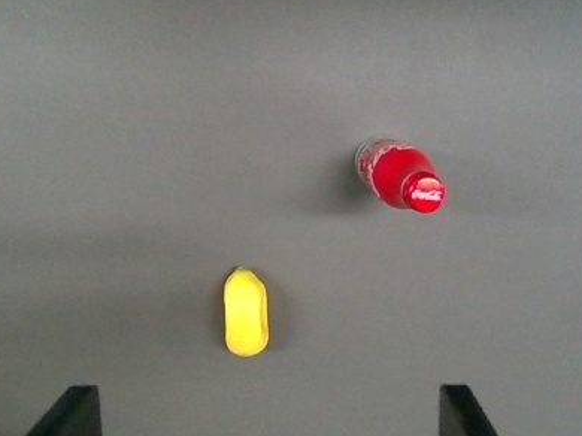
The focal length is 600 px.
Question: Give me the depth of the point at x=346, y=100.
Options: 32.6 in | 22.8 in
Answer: 22.8 in

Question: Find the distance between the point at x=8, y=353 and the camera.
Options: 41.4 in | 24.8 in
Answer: 24.8 in

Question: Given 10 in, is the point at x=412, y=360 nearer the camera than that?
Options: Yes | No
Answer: No

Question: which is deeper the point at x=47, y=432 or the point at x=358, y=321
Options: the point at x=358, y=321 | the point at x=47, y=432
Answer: the point at x=358, y=321

